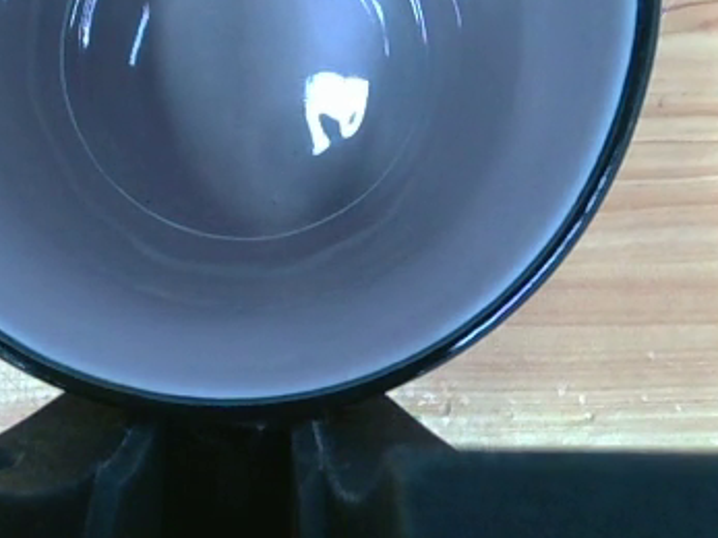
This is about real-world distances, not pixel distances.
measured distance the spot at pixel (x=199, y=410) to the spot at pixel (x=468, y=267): 33 mm
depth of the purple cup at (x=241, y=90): 131 mm
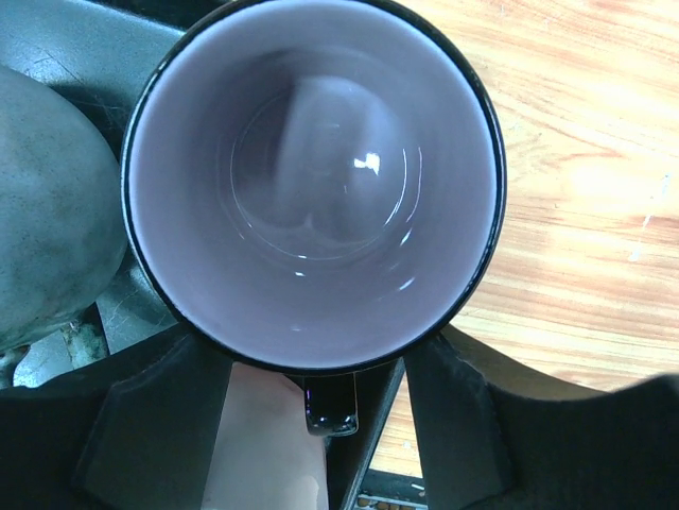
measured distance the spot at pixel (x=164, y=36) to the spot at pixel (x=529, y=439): 178 mm
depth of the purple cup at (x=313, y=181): 144 mm
